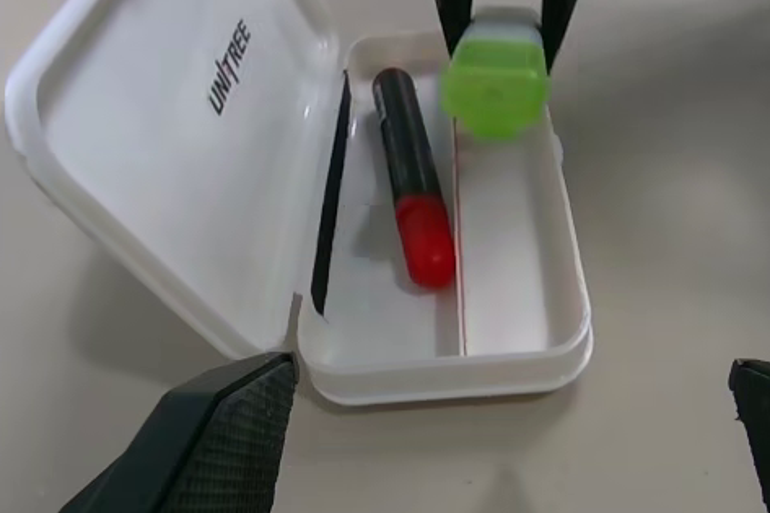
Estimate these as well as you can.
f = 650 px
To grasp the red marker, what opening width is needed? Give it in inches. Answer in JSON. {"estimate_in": 0.6}
